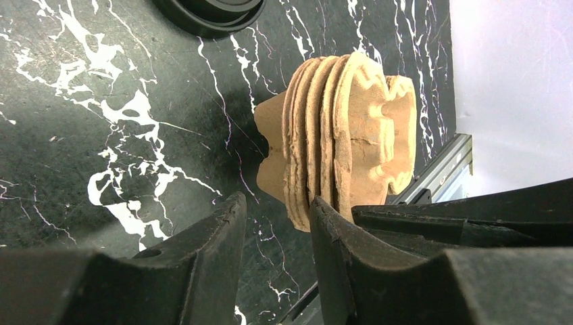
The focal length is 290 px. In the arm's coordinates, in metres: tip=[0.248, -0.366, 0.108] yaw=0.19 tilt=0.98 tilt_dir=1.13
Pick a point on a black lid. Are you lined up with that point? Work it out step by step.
Black lid: pixel (209, 18)
Spot straight below the gripper: (196, 176)
Gap right in the image ≈ 0.003 m
Gap up in the image ≈ 0.106 m
Image right, in the arm's axes = (cos(yaw), sin(yaw)) = (cos(0.19), sin(0.19)) = (0.982, 0.189)
Image up, in the arm's axes = (-sin(yaw), cos(yaw)) = (-0.189, 0.982)
Move = gap right × image right + gap up × image up = 0.003 × (0.982, 0.189) + 0.106 × (-0.189, 0.982) = (-0.017, 0.105) m
New position = tip + move = (0.248, -0.366) + (-0.017, 0.105) = (0.231, -0.261) m
Length of the move = √((-0.017)² + 0.105²) = 0.106 m
Lined up (within 0.02 m)? 0.106 ≥ 0.02, so no
